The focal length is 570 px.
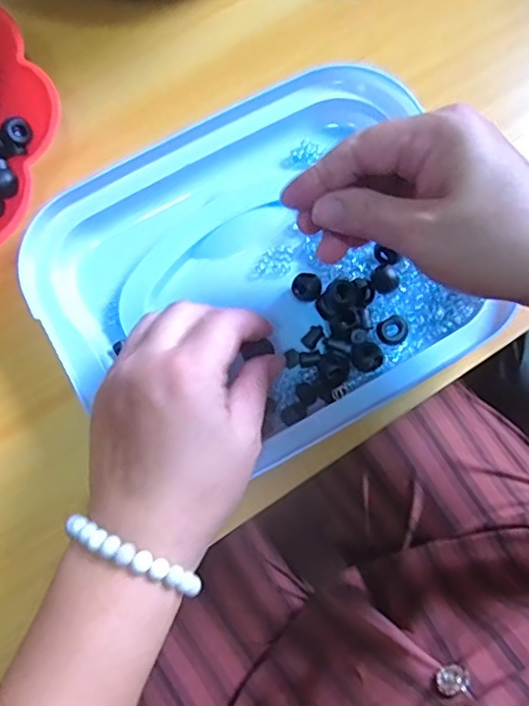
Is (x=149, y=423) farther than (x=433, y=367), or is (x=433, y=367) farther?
(x=433, y=367)

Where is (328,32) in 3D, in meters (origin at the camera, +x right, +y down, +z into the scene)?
(0.048, -0.236, 0.419)

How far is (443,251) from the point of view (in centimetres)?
24.0

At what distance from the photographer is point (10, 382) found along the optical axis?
1.130 ft

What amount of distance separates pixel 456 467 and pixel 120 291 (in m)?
0.258

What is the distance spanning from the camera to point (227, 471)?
25.1cm

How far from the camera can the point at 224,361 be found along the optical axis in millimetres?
264

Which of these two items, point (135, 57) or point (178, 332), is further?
point (135, 57)

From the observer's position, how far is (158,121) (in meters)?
0.395

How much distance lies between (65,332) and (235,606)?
22.0 centimetres

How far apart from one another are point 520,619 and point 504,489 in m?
0.129

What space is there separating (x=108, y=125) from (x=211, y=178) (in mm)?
85

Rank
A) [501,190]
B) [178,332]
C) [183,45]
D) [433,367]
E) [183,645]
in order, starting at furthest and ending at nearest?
[183,45] → [183,645] → [433,367] → [178,332] → [501,190]

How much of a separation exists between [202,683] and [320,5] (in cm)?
48.2

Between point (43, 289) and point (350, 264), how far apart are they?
0.603 feet

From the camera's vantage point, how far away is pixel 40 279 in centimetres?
33.4

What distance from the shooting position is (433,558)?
38.1cm

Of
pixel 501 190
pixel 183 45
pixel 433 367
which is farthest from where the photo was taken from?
pixel 183 45

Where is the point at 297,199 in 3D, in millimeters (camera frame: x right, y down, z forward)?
(16, -76, 279)

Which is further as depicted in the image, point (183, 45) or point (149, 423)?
point (183, 45)

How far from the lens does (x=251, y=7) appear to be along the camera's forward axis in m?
0.422

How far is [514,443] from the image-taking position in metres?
0.424

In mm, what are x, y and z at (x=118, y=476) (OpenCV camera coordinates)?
(-63, 54, 247)
